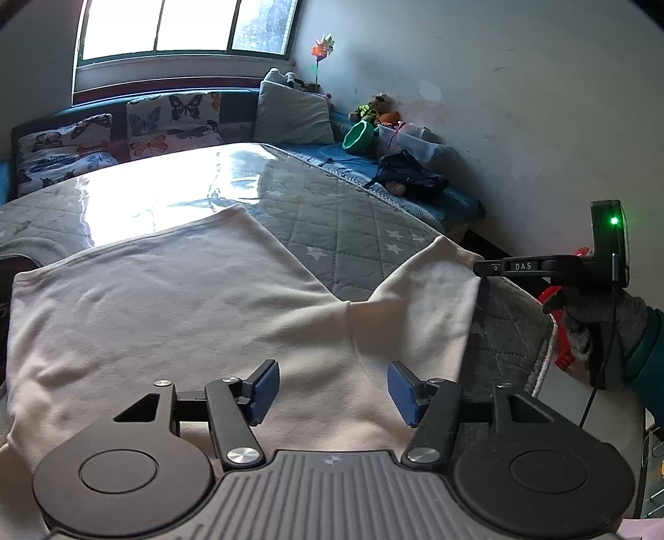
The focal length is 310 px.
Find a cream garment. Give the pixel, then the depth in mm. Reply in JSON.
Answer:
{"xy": [166, 312], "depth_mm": 212}

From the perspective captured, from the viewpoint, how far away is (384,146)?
1820mm

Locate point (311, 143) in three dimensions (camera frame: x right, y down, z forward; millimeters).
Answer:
(-151, -1051, 2005)

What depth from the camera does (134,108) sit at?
4.078 feet

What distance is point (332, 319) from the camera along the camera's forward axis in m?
0.224

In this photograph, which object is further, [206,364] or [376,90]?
[376,90]

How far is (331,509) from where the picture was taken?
47 mm

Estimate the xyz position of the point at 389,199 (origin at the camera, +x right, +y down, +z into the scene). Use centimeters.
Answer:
(27.0, -43.8, 140.6)

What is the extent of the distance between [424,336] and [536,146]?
1.785 metres

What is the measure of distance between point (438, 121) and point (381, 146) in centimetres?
44.4

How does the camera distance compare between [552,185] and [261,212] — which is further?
[552,185]

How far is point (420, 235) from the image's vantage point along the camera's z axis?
41.7 cm

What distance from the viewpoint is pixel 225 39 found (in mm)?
1945

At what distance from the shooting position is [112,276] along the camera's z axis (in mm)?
226

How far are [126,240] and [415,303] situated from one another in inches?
11.90

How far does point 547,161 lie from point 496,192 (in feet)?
1.321

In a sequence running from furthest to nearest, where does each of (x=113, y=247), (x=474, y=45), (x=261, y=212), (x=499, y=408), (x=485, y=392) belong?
(x=474, y=45) → (x=261, y=212) → (x=113, y=247) → (x=485, y=392) → (x=499, y=408)

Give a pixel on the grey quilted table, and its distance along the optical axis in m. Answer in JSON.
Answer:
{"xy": [353, 224], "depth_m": 0.395}

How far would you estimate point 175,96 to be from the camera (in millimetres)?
1366
